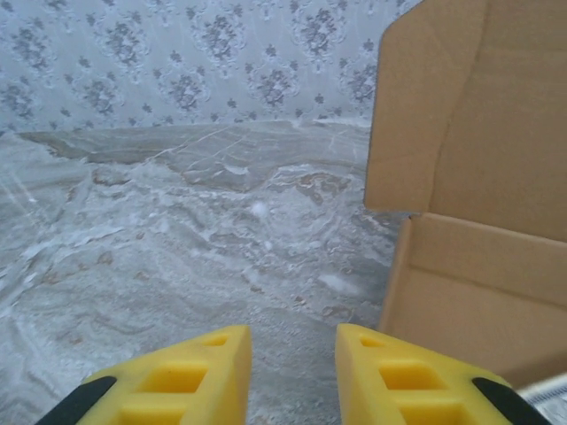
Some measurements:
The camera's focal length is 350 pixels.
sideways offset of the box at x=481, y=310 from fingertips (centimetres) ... 13.2 to the right
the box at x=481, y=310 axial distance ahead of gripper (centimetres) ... 12.0
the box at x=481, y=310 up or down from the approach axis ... down
